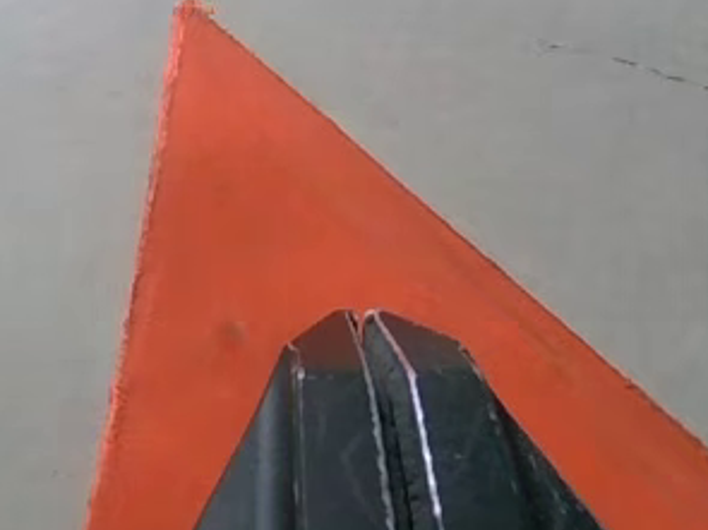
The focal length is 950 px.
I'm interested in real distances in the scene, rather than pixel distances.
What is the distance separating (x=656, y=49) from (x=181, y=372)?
0.086m

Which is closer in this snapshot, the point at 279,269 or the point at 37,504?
the point at 37,504

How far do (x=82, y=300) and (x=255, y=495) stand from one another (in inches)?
1.78

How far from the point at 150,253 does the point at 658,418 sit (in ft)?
0.197

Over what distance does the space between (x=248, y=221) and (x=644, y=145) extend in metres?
0.055

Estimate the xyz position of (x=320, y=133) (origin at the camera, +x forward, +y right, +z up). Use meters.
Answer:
(0.124, -0.005, 0.017)

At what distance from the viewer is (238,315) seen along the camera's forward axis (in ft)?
0.348

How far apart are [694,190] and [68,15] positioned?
8.8 centimetres

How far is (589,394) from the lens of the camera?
0.106 meters

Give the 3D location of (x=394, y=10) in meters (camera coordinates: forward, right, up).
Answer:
(0.139, 0.006, 0.037)

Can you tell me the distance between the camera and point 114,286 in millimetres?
106

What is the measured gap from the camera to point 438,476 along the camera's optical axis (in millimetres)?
65

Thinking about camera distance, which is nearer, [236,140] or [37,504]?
[37,504]

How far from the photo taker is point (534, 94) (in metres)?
0.133

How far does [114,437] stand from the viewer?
0.095 m

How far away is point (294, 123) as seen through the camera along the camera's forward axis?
0.408 ft

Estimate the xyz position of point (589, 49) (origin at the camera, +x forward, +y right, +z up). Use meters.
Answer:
(0.139, 0.034, 0.031)

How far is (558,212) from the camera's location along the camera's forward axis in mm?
122

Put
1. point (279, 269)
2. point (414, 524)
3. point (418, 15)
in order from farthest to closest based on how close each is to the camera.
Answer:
1. point (418, 15)
2. point (279, 269)
3. point (414, 524)

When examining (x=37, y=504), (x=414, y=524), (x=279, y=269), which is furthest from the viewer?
(x=279, y=269)

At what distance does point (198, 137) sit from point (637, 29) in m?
0.068

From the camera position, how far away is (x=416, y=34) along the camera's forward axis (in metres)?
0.137

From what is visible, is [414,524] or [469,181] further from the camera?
[469,181]
